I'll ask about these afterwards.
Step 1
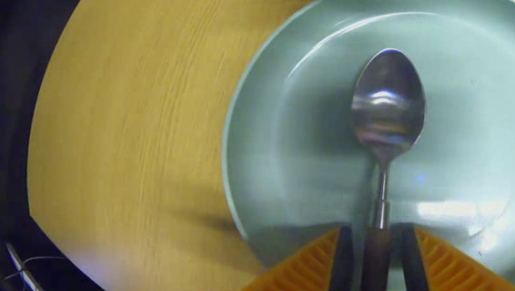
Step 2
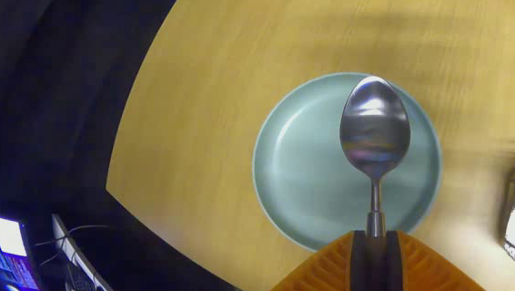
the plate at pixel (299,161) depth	32.5 centimeters.
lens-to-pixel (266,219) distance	34.9 centimeters.
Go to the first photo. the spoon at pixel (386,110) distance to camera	13.0 centimeters.
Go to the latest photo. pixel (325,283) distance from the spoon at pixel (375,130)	9.2 centimeters.
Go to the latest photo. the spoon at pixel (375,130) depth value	14.5 centimeters.
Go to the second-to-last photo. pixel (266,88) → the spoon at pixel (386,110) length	6.3 centimeters.
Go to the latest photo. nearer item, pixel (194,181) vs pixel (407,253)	Pixel (407,253).
